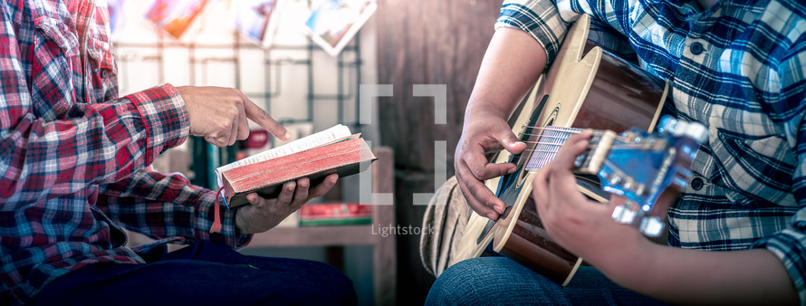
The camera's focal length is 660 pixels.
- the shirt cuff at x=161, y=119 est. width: 6.2 centimeters
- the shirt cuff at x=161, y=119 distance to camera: 93.2 centimeters
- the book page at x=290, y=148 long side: 21.0 centimeters
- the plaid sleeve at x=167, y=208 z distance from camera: 119.8 centimeters
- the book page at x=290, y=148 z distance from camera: 99.3 centimeters
